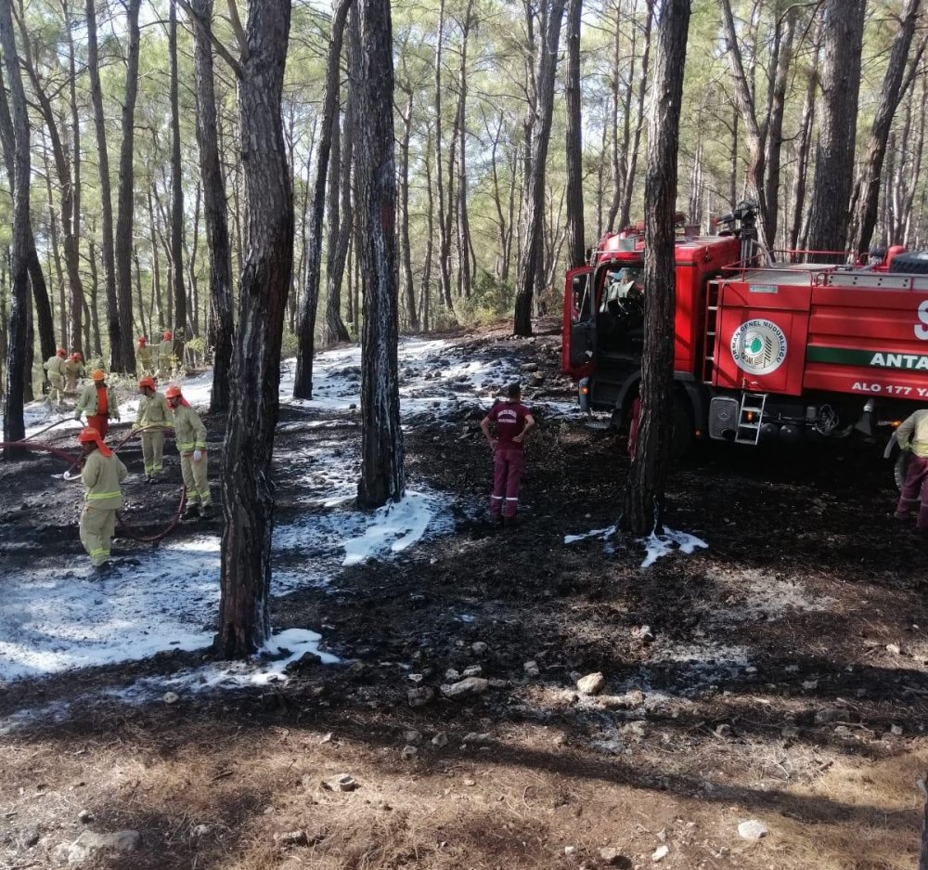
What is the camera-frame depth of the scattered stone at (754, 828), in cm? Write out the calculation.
Edge pixels: (737, 830), (768, 830)
Actual span across the line of sight ≈ 14.4 cm
Span in the image = 768 - 737 = 31 px
Focal length ≈ 760 px
Distance from the camera = focal length × actual span / span in the image = 760 × 14.4 / 31 = 353.0 cm
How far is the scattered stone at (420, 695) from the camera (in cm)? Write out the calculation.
Edge pixels: (406, 696), (434, 696)
Actual span across the line of sight ≈ 17.4 cm
Span in the image = 434 - 406 = 28 px
Distance from the camera = focal length × actual span / span in the image = 760 × 17.4 / 28 = 472.3 cm
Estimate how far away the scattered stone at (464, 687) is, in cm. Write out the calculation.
Edge pixels: (440, 691), (489, 683)
Actual span across the line of sight ≈ 31.3 cm
Span in the image = √((489 - 440)² + (691 - 683)²) = 50 px
Distance from the camera = focal length × actual span / span in the image = 760 × 31.3 / 50 = 475.8 cm
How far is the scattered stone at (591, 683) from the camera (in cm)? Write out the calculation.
Edge pixels: (576, 684), (604, 684)
Actual span across the line of sight ≈ 17.9 cm
Span in the image = 604 - 576 = 28 px
Distance from the camera = focal length × actual span / span in the image = 760 × 17.9 / 28 = 485.9 cm
